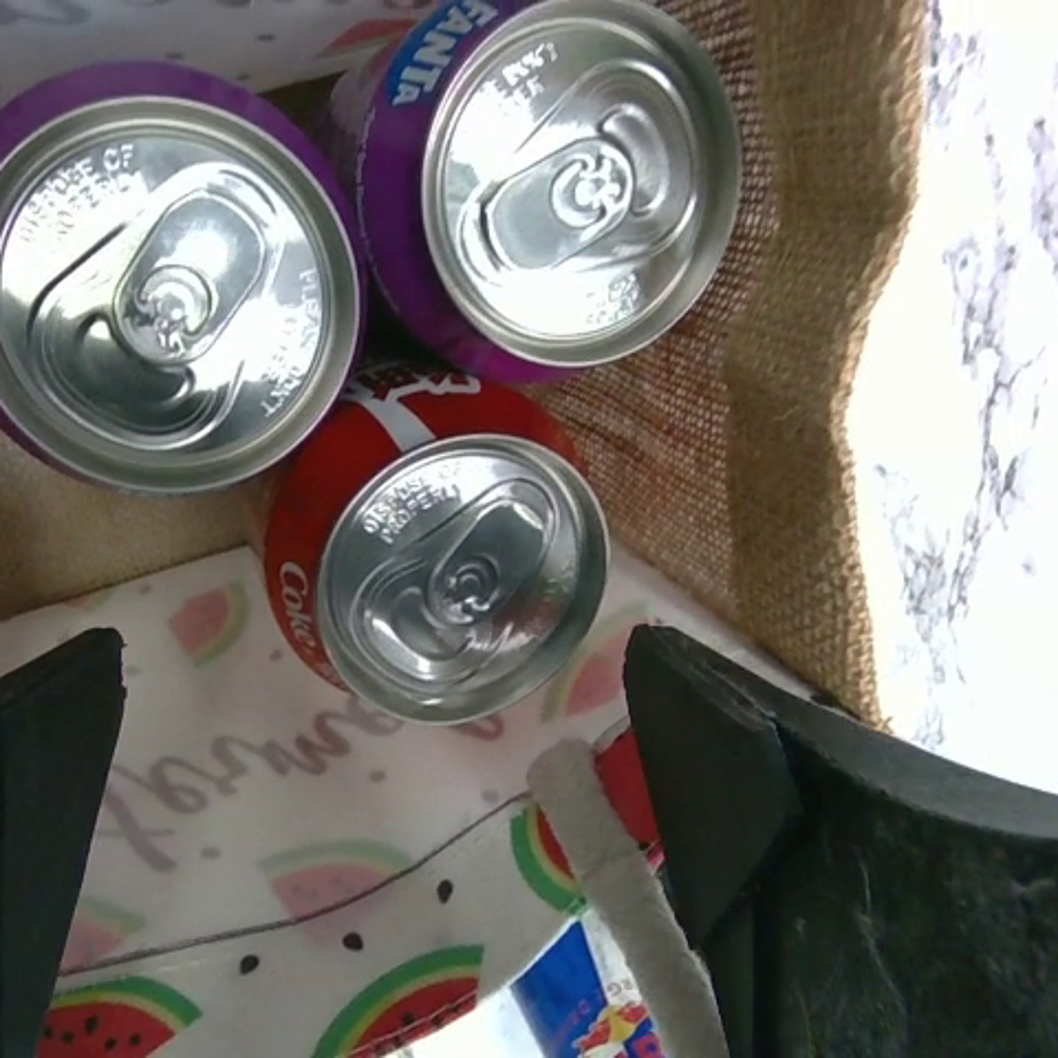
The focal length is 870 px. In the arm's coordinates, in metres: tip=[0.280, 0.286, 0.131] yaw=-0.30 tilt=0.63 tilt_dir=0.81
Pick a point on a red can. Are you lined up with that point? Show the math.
Red can: at (433, 534)
Spot straight below the gripper: (374, 639)
Offset right in the picture ≈ 0.010 m
Offset up in the picture ≈ 0.019 m
Picture right, in the arm's axes = (cos(yaw), sin(yaw)) = (cos(-0.30), sin(-0.30)) = (0.955, -0.296)
Picture up, in the arm's axes = (-sin(yaw), cos(yaw)) = (0.296, 0.955)
Move = offset right * picture right + offset up * picture up = 0.010 * (0.955, -0.296) + 0.019 * (0.296, 0.955) = (0.015, 0.015) m
Target = tip + move = (0.280, 0.286) + (0.015, 0.015) = (0.295, 0.301) m
Length of the move = sqrt(0.015^2 + 0.015^2) = 0.021 m
Lined up (within 0.02 m)? 0.021 >= 0.02, so no
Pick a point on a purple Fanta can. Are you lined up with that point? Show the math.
Purple Fanta can: at (153, 298)
Spot straight below the gripper: (374, 639)
Offset right in the picture ≈ -0.031 m
Offset up in the picture ≈ 0.057 m
Picture right, in the arm's axes = (cos(yaw), sin(yaw)) = (cos(-0.30), sin(-0.30)) = (0.955, -0.296)
Picture up, in the arm's axes = (-sin(yaw), cos(yaw)) = (0.296, 0.955)
Move = offset right * picture right + offset up * picture up = -0.031 * (0.955, -0.296) + 0.057 * (0.296, 0.955) = (-0.013, 0.064) m
Target = tip + move = (0.280, 0.286) + (-0.013, 0.064) = (0.267, 0.350) m
Length of the move = sqrt((-0.013)^2 + 0.064^2) = 0.065 m
Lined up (within 0.02 m)? 0.065 >= 0.02, so no
